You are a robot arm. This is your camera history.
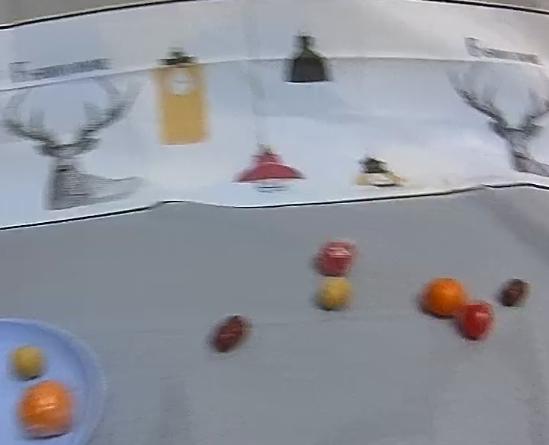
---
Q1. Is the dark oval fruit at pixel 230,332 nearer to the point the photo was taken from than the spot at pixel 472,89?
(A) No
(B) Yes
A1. B

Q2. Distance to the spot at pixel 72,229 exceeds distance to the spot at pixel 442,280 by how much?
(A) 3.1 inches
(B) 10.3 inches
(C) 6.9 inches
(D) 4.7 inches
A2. D

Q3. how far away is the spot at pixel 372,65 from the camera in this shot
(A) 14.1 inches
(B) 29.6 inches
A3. B

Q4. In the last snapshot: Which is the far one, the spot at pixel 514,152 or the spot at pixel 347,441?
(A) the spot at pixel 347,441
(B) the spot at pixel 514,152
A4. B

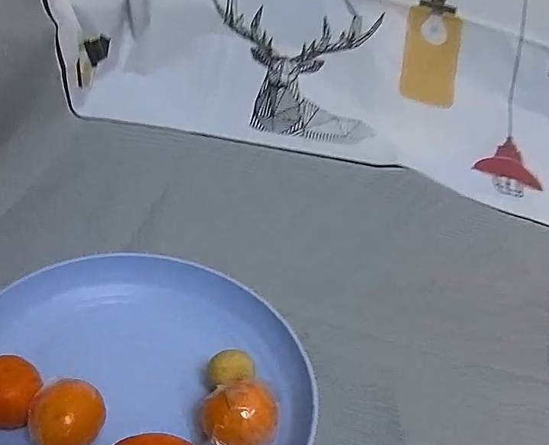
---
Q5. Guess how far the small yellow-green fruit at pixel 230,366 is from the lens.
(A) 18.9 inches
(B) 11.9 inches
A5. B

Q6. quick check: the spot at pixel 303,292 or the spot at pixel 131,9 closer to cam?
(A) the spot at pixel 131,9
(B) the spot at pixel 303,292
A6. B

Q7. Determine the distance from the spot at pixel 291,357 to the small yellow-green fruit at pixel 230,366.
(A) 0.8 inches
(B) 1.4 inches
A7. B

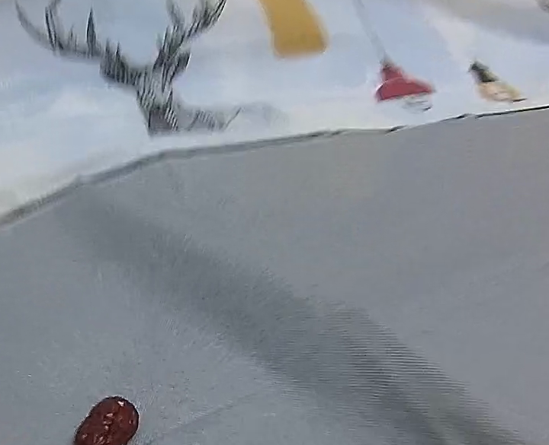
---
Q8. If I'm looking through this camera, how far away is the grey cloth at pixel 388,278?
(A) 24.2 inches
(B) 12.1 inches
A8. B

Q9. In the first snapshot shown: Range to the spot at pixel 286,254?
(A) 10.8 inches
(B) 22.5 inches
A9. B

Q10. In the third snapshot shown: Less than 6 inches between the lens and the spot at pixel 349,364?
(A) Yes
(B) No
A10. B

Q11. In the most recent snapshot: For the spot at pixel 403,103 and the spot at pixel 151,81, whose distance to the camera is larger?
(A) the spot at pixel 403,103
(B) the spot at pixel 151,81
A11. A

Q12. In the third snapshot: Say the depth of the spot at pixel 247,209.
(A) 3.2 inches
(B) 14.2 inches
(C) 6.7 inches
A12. B

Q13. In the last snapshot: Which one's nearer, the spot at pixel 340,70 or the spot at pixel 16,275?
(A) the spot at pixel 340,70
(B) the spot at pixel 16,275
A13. B

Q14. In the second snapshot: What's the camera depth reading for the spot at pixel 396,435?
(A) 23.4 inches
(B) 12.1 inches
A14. B

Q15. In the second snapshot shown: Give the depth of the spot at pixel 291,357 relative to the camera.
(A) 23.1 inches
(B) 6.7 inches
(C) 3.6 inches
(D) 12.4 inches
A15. D

